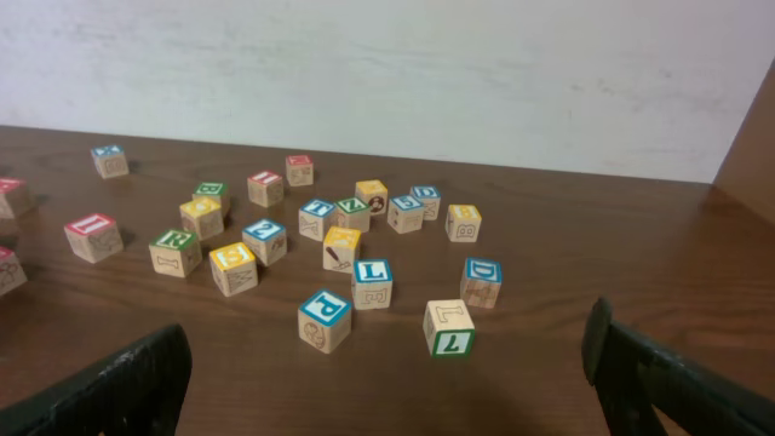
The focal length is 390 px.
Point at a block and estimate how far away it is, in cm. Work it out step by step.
Location: (327, 309)
Edges: (306, 340), (344, 299)
Span in pixels = √((344 - 306)² + (340 - 299)²) = 56 px
Actual span ≈ 4.2 cm
Distance = focal length × actual span / span in pixels = 390 × 4.2 / 56 = 29.2 cm
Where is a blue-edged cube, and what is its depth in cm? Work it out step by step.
Location: (372, 277)
Edges: (371, 260), (371, 308)
Span in pixels = 308 - 260 = 48 px
Actual span ≈ 4.0 cm
Distance = focal length × actual span / span in pixels = 390 × 4.0 / 48 = 32.5 cm
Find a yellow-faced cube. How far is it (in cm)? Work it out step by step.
Location: (233, 259)
Edges: (227, 245), (242, 290)
Span in pixels = √((242 - 227)² + (290 - 245)²) = 47 px
Actual span ≈ 4.1 cm
Distance = focal length × actual span / span in pixels = 390 × 4.1 / 47 = 34.0 cm
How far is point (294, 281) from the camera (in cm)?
35.8
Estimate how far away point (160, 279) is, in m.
0.347
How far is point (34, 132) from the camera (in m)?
0.604
